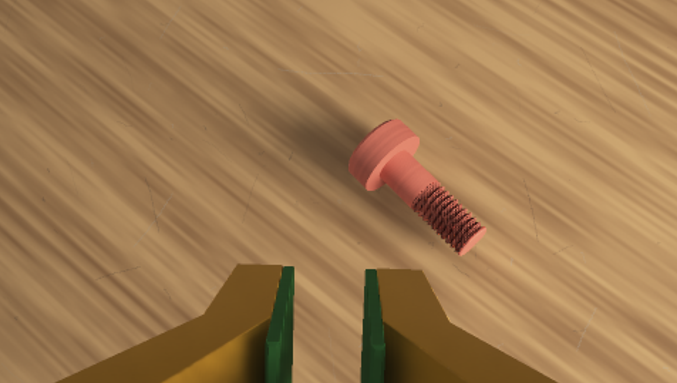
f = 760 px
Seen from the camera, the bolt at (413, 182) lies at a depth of 0.301m.
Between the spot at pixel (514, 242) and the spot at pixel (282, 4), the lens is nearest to the spot at pixel (514, 242).
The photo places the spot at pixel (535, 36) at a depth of 0.338m.
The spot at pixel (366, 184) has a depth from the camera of 0.308m.
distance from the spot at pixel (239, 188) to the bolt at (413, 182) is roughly 0.081m
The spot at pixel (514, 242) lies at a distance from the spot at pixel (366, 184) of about 0.066m.
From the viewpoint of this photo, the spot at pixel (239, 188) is 0.336m away.
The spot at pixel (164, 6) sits 0.369m from the camera.
